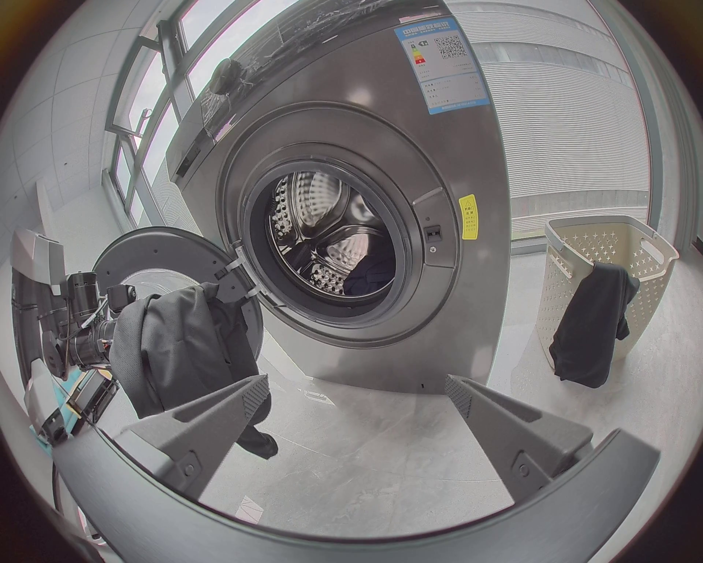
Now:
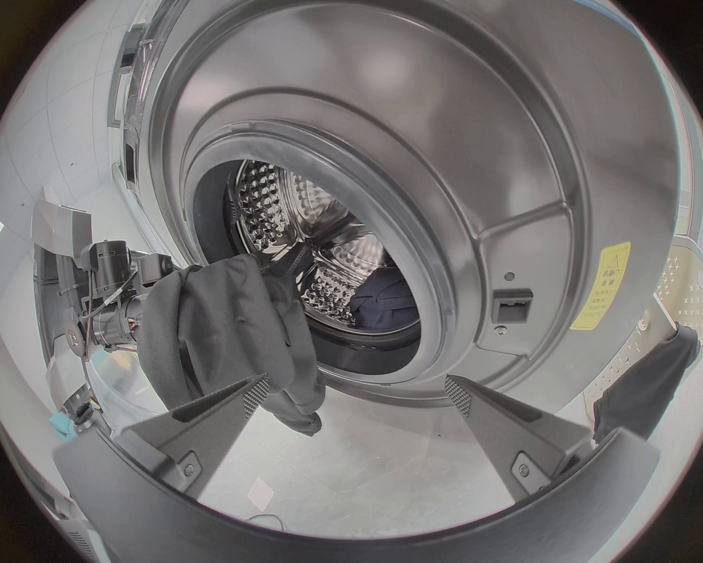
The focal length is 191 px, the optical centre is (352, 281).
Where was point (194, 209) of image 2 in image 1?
[258, 197]
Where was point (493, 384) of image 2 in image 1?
[443, 296]
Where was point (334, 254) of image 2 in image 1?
[328, 252]
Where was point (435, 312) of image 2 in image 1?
[401, 246]
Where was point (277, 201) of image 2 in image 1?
[284, 209]
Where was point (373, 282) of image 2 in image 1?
[361, 266]
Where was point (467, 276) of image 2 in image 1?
[411, 222]
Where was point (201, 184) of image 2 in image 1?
[273, 181]
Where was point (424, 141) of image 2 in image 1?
[391, 172]
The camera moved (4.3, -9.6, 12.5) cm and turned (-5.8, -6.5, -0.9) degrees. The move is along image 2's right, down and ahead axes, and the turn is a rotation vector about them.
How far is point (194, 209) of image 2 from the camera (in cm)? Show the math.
Match in image 1: (258, 197)
Lens distortion: too large to triangulate
Estimated depth ~ 15.7 cm
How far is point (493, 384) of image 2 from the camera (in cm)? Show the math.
Match in image 1: (443, 296)
Lens distortion: too large to triangulate
Estimated depth ~ 13.5 cm
